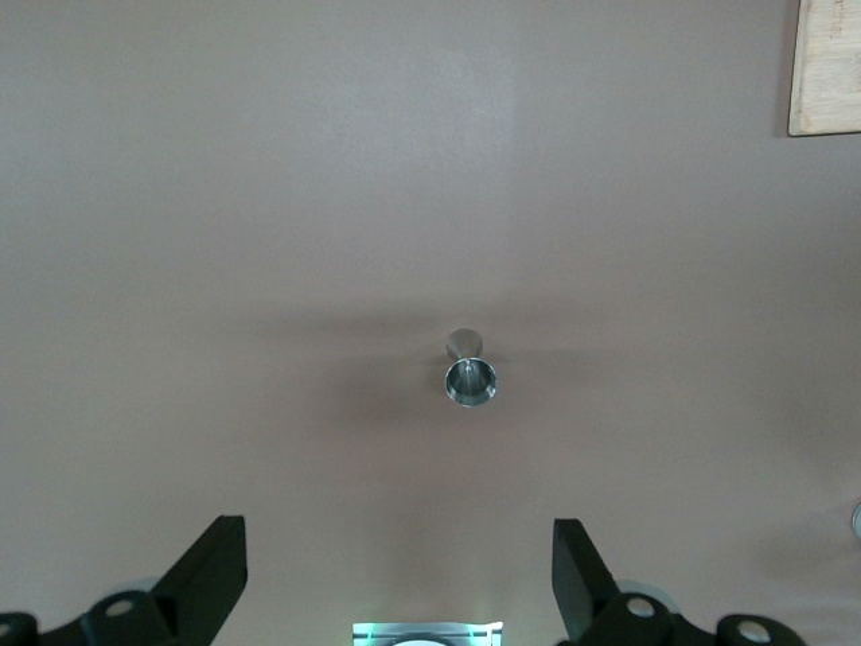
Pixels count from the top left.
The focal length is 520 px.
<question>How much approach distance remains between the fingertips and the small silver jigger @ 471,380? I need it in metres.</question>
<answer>Roughly 0.346 m ahead of the tips.</answer>
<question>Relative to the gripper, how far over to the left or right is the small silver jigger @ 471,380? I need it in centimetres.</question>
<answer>Estimate: 4.5 cm to the right.</answer>
